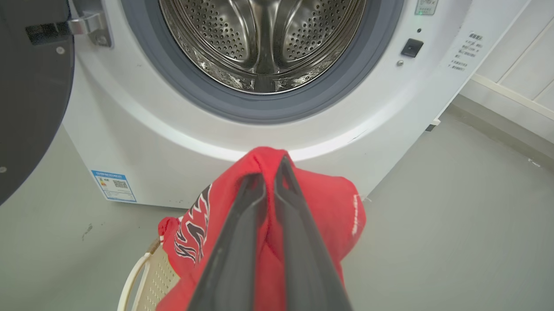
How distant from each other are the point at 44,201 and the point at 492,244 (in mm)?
1294

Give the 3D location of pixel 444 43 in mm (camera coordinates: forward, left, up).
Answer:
(275, -220, 147)

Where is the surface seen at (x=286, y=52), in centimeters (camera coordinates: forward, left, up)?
(66.3, -2.7, 31.9)

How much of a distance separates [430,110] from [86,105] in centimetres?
54.1

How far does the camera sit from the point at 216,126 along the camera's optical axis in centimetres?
38.4

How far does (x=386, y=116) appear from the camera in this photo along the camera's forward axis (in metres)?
0.353

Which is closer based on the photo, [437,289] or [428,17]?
[428,17]

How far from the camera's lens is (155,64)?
1.000ft

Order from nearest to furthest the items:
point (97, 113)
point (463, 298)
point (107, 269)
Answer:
point (97, 113) < point (107, 269) < point (463, 298)

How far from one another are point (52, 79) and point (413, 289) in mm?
795

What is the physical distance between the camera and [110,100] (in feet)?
1.053

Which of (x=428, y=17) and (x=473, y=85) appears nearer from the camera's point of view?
(x=428, y=17)

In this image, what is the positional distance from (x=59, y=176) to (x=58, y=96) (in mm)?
470

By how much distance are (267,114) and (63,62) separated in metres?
0.269

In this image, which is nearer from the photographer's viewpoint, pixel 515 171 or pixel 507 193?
pixel 507 193

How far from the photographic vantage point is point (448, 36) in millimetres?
268

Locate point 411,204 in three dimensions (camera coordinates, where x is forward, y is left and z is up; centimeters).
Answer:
(74.3, -45.6, -16.9)

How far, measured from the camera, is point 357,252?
58.3cm

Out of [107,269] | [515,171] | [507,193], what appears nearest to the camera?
[107,269]

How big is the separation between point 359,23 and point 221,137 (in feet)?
0.950

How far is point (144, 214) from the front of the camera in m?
0.540

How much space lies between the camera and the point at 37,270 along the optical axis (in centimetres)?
41.6

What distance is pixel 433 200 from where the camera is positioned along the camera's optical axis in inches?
30.67
